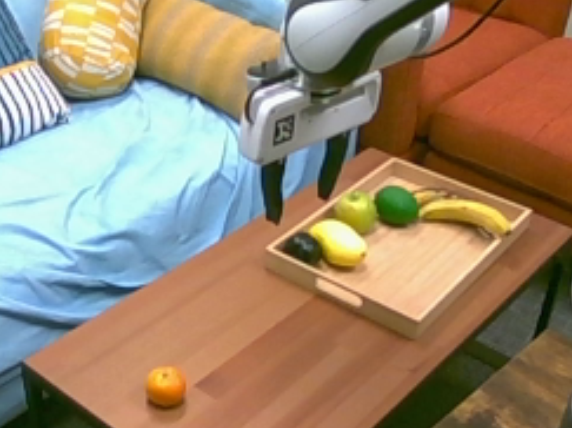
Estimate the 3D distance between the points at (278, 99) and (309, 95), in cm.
4.8
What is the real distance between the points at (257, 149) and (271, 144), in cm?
2.0
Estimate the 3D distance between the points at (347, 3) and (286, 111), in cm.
20.2
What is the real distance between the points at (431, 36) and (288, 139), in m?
0.20
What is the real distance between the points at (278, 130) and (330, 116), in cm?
8.4
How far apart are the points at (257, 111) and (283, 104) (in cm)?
3.0
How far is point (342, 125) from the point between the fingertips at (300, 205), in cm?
11.3
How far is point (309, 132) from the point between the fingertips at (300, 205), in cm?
11.6
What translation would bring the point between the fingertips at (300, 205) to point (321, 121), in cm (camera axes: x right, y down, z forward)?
1.6, -9.3, -8.1
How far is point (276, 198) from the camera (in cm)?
109.2
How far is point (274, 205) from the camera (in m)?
1.10
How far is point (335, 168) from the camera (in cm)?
113.9
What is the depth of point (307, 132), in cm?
105.7
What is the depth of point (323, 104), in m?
1.06
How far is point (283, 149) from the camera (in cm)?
104.2
